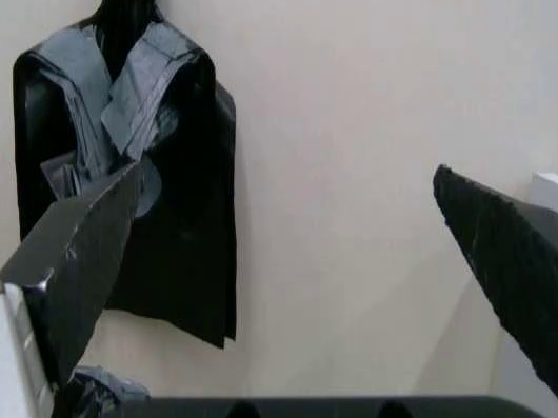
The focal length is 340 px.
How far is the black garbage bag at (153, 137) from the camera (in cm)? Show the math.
Actual size ~ 26.1 cm
Opposite edges: (15, 137), (234, 137)
Size in pixels = 234 - 15 = 219 px
Distance = focal length * actual size / size in pixels = 340 * 26.1 / 219 = 40.5 cm
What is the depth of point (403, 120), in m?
0.47
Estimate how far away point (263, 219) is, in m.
0.51
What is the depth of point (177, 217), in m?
0.46
